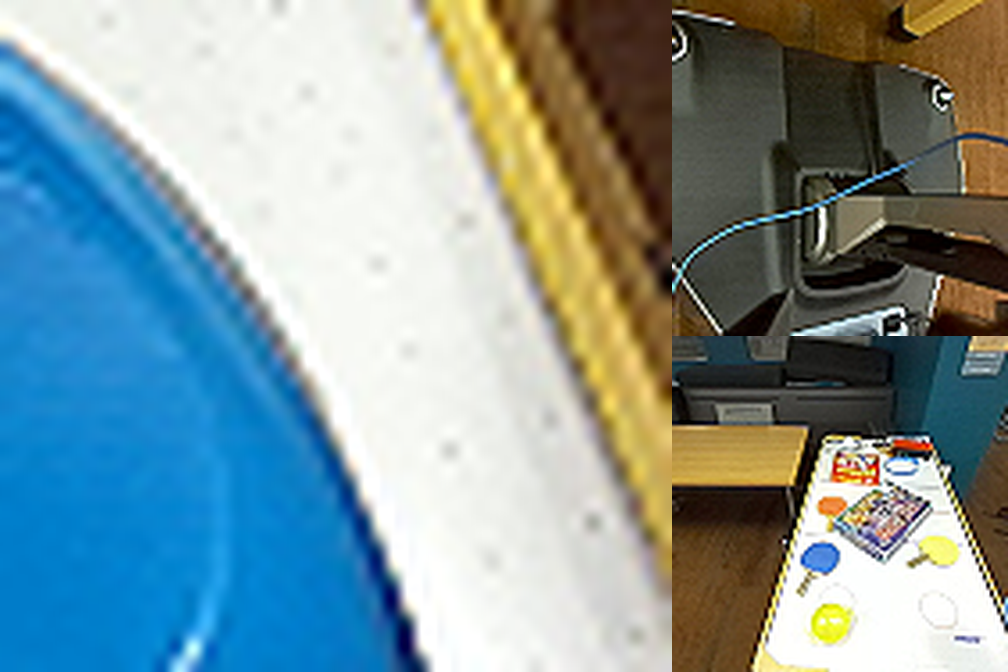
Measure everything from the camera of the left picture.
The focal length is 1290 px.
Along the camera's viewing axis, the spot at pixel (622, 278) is 286mm out.
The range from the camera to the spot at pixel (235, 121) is 334mm.
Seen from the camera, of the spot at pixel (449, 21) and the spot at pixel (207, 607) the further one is the spot at pixel (449, 21).
